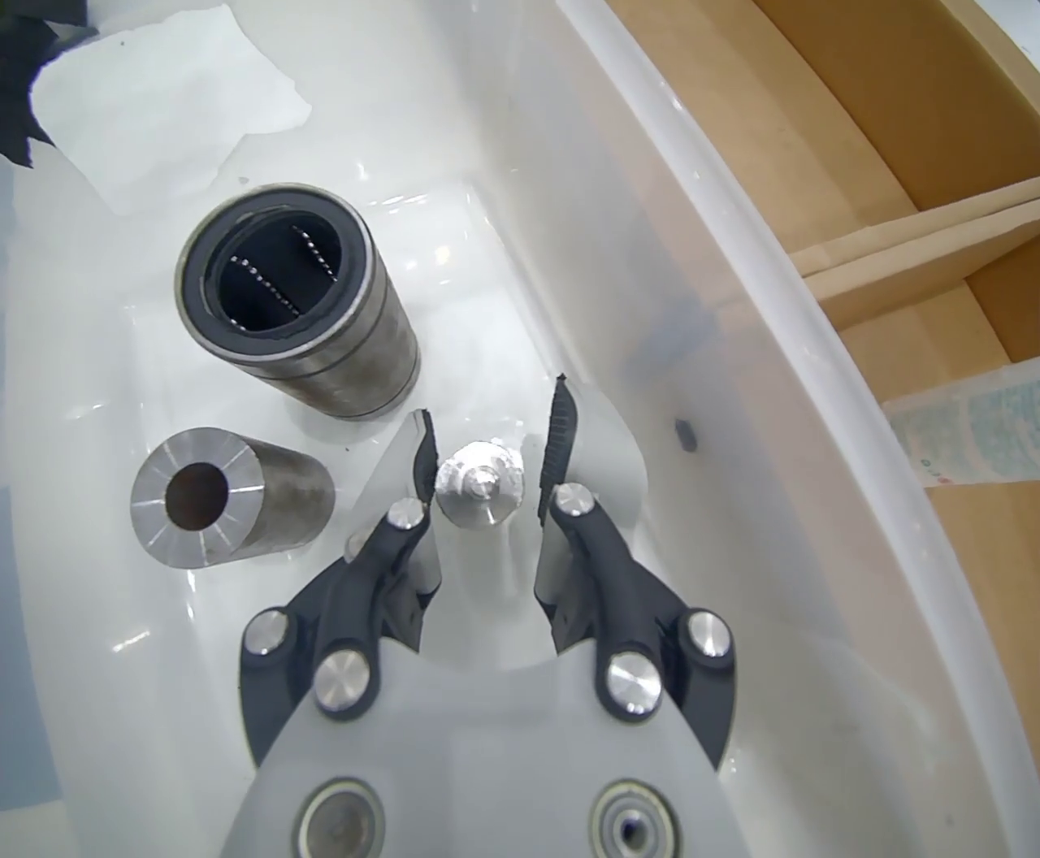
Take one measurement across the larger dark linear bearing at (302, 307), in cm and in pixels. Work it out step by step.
Real span ≈ 4.8 cm
Opposite edges: (264, 380), (355, 210)
Apparent span = √((355 - 264)² + (380 - 210)²) = 193 px
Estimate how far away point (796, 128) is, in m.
0.193
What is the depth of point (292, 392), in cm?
11.0
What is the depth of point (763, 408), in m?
0.084
